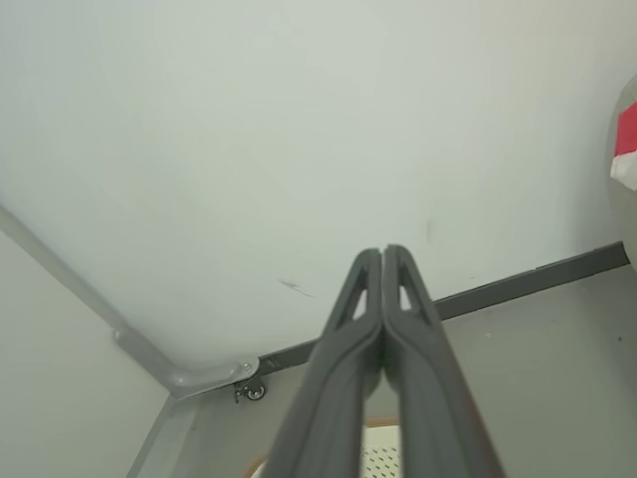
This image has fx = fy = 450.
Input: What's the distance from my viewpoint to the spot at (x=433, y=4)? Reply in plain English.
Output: It's about 19.7 inches away.
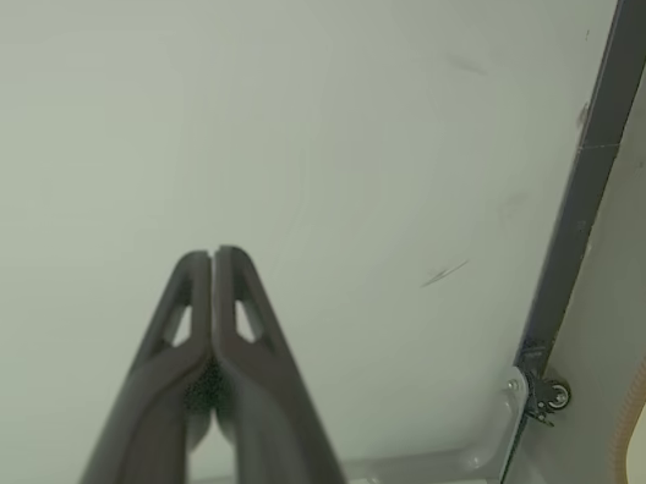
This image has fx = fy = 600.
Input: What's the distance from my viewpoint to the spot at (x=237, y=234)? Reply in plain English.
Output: It's about 23.3 inches away.
